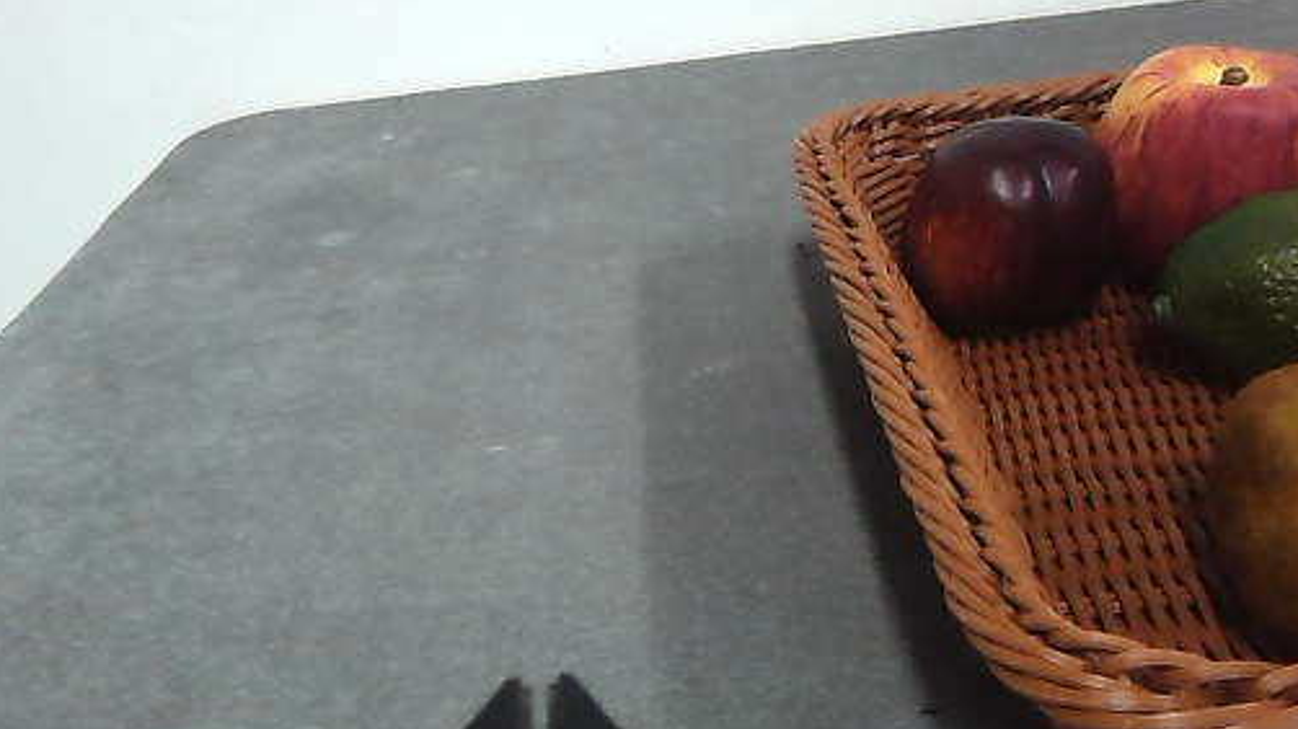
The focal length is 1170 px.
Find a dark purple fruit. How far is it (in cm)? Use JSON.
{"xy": [1007, 221], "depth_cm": 34.0}
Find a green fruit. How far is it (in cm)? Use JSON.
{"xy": [1273, 272], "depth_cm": 30.4}
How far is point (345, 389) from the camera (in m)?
0.421
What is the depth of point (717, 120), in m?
0.616
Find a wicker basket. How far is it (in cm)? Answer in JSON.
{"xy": [986, 507], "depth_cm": 23.4}
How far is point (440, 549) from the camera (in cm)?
33.6
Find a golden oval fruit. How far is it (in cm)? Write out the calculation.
Pixel: (1288, 500)
Edges: (1276, 370), (1276, 642)
Span in the image = 642 - 370 = 272 px
Actual span ≈ 6.0 cm
Distance from the camera = focal length * actual span / span in the image = 1170 * 6.0 / 272 = 25.8 cm
